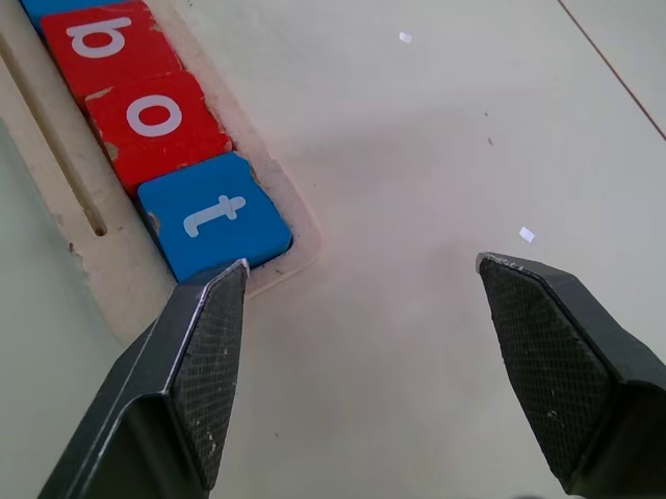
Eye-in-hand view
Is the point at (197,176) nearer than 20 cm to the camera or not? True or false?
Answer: true
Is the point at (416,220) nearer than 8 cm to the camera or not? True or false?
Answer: false
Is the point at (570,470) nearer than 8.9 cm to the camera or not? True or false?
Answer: true
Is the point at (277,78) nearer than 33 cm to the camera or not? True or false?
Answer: true
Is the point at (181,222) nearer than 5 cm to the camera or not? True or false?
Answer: false
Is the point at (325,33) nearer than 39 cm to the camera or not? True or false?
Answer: true
